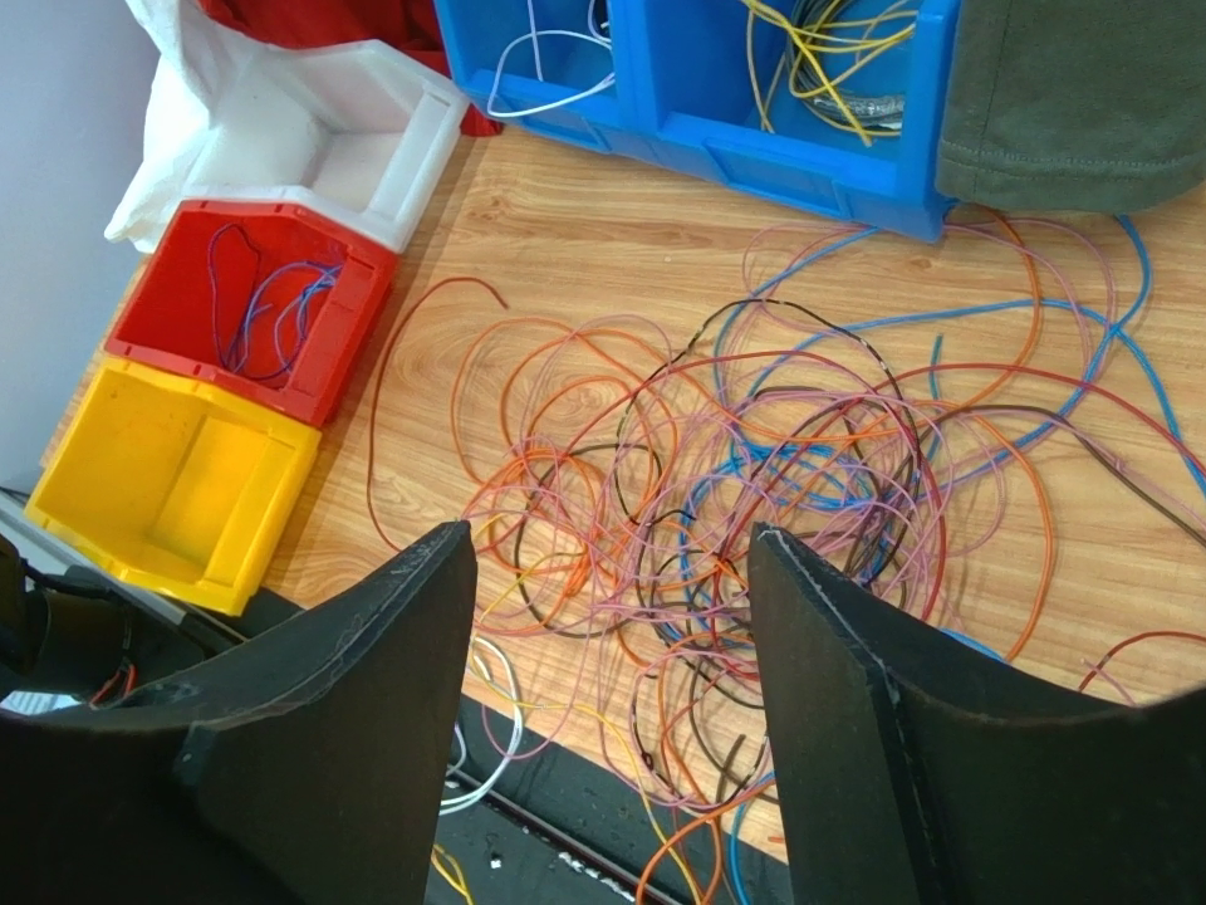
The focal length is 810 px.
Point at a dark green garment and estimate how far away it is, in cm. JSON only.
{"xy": [1087, 77], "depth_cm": 24.7}
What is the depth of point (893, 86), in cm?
39.5
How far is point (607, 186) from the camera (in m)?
0.479
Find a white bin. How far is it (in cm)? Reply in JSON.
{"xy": [333, 133], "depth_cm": 63.9}
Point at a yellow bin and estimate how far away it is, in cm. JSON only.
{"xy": [171, 485], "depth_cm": 59.1}
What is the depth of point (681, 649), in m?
0.361
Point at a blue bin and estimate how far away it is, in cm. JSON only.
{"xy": [673, 117], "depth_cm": 39.2}
